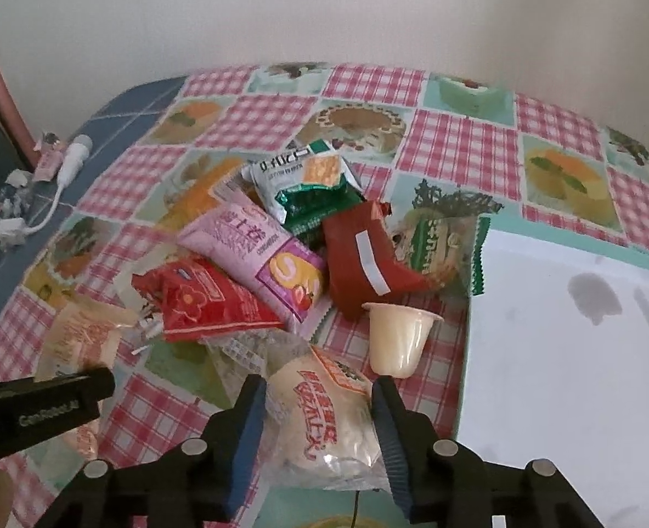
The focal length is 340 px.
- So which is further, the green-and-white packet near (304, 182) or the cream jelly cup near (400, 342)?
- The more distant is the green-and-white packet.
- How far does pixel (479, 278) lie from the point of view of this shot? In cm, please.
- It's roughly 18.3 centimeters from the lens.
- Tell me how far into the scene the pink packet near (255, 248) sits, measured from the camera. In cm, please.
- Around 20.0 centimeters.
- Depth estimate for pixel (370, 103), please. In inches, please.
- 14.9 inches from the camera.
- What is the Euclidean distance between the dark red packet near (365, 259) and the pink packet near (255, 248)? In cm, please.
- Just about 6.6 centimeters.
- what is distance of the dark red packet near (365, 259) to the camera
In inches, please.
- About 7.7 inches.
